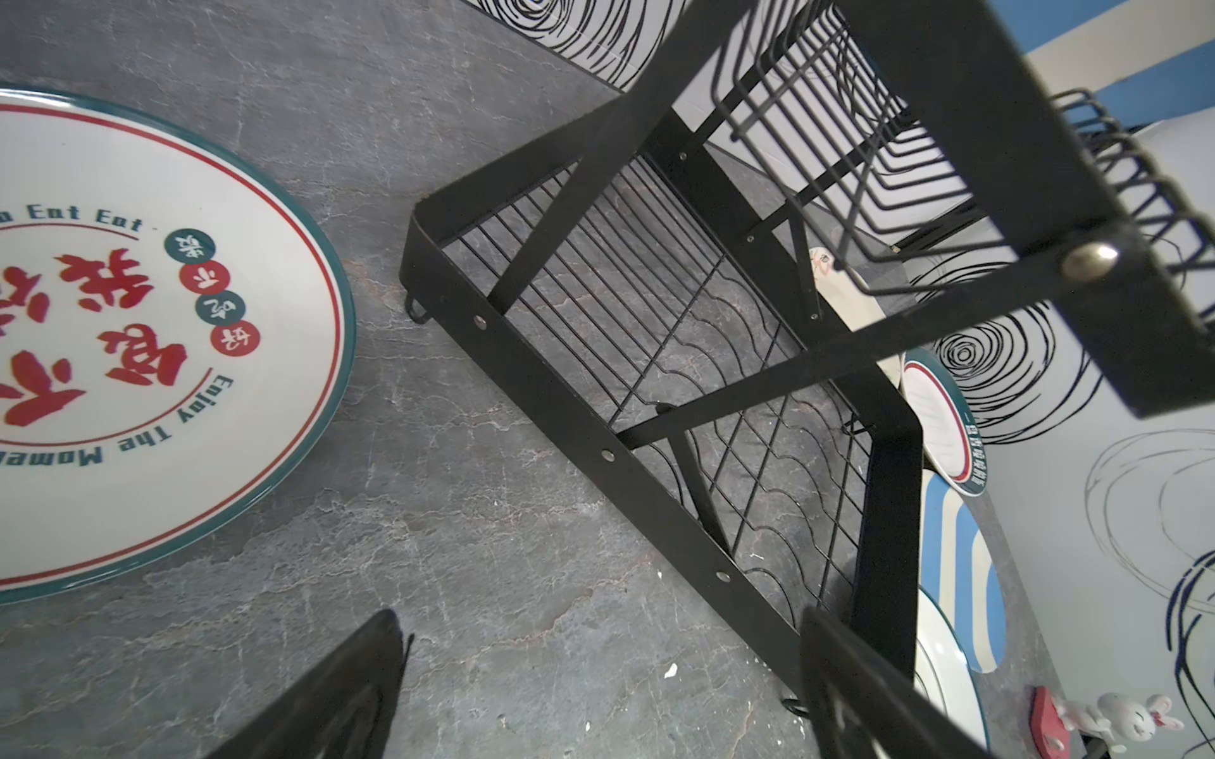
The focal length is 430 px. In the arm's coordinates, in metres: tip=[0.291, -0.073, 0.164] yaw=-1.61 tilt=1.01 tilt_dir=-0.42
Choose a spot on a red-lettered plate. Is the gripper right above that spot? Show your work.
Red-lettered plate: pixel (131, 329)
Spot straight below the gripper: (441, 614)
Error right in the image ~ -0.149 m
Error up in the image ~ 0.109 m
Image right, in the arm's axes = (cos(yaw), sin(yaw)) = (cos(-1.61), sin(-1.61)) = (-0.039, -0.999)
Image up, in the arm's axes = (-sin(yaw), cos(yaw)) = (0.999, -0.039)
Move = error right * image right + error up * image up = -0.149 * (-0.039, -0.999) + 0.109 * (0.999, -0.039) = (0.115, 0.145) m
Target = tip + move = (0.291, -0.073) + (0.115, 0.145) = (0.406, 0.072) m
Length of the move = sqrt(0.115**2 + 0.145**2) = 0.185 m
Lined up (within 0.02 m)? 0.185 >= 0.02, so no
